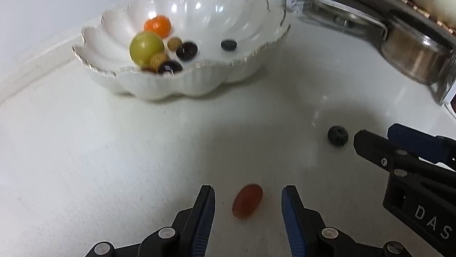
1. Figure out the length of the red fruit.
I make the red fruit about 3.0 cm.
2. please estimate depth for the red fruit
Close to 16.2 cm.
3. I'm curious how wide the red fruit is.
Probably around 1.9 cm.
